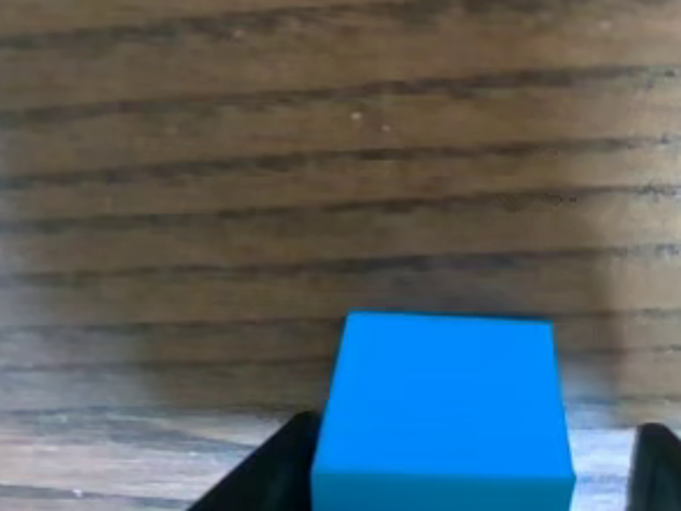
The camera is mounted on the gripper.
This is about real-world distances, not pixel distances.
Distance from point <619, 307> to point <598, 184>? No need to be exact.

0.02 meters

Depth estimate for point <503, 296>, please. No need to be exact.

0.09 meters

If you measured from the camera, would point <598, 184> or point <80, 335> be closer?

point <598, 184>

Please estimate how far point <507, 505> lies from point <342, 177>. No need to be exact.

0.04 meters

